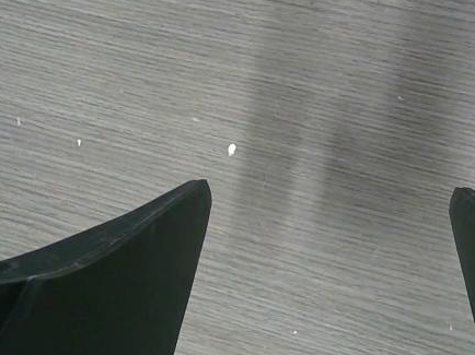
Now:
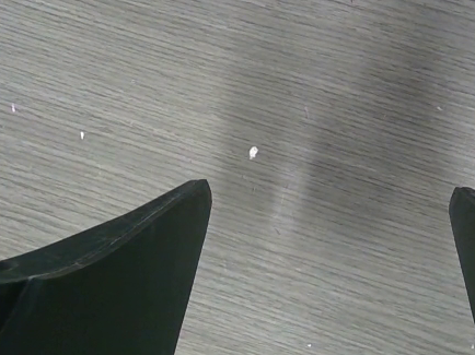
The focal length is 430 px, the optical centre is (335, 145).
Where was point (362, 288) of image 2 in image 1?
[341, 274]
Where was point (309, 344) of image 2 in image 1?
[294, 331]
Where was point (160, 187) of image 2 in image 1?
[150, 186]
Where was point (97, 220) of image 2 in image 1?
[97, 220]
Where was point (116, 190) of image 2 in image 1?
[111, 192]
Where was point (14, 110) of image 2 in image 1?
[20, 123]
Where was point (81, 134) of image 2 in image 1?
[78, 142]
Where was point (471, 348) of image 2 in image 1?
[449, 330]
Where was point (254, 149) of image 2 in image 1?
[232, 146]
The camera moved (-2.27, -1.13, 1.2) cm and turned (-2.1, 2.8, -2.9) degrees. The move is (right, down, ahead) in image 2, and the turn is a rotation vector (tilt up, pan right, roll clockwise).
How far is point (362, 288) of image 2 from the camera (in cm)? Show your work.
In image 1: (341, 274)
Lens distortion: small
Corrected for the turn = (341, 274) rotated by (2.1, -2.8, 2.9) degrees = (314, 257)
Shift in x = 314 − 362 = -48 px
Pixels from centre = 314 − 335 = -21 px
Depth = (focal length × move right − pixels from centre × move ahead) / shift = (430 × (-2.27) − (-21) × 1.2) / (-48) = (-976.1 − (-25.2)) / (-48) = -950.9 / (-48) = 19.8 cm
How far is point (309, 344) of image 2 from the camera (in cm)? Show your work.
In image 1: (294, 331)
Lens distortion: small
Corrected for the turn = (294, 331) rotated by (2.1, -2.8, 2.9) degrees = (265, 311)
Shift in x = 265 − 309 = -44 px
Pixels from centre = 265 − 335 = -70 px
Depth = (focal length × move right − pixels from centre × move ahead) / shift = (430 × (-2.27) − (-70) × 1.2) / (-44) = (-976.1 − (-84)) / (-44) = -892.1 / (-44) = 20.3 cm
